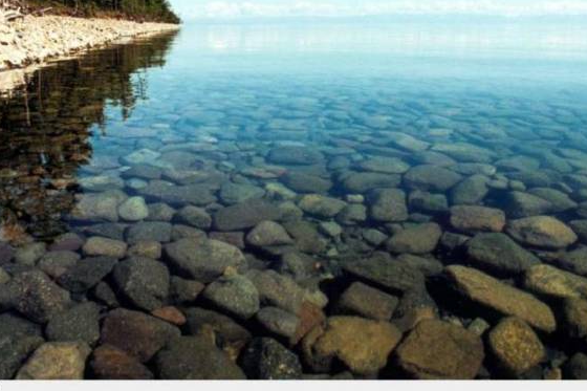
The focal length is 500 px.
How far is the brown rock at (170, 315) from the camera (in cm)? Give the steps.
Edge pixels: (153, 310), (185, 322)
Physical span: about 32.3 cm
Apparent span = sqrt((185 - 153)^2 + (322 - 310)^2) = 34 px
Distance from the camera = focal length * physical span / apparent span = 500 * 32.3 / 34 = 475.0 cm
